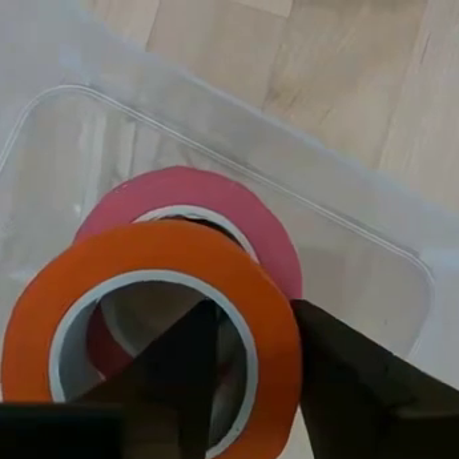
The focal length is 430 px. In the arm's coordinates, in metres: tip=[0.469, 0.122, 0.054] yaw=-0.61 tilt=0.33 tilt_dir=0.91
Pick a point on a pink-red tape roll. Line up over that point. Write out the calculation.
Pink-red tape roll: at (240, 212)
Going straight down, the gripper lands at: (251, 319)
Offset right in the image: about -0.003 m
Offset up in the image: about 0.027 m
Image right, in the arm's axes = (cos(yaw), sin(yaw)) = (cos(-0.61), sin(-0.61)) = (0.820, -0.573)
Image up, in the arm's axes = (-sin(yaw), cos(yaw)) = (0.573, 0.820)
Move = offset right * image right + offset up * image up = -0.003 * (0.820, -0.573) + 0.027 * (0.573, 0.820) = (0.013, 0.024) m
Target = tip + move = (0.469, 0.122) + (0.013, 0.024) = (0.482, 0.146) m
Distance to move = sqrt(0.013^2 + 0.024^2) = 0.027 m
Lined up already (within 0.02 m)? 0.027 >= 0.02, so no
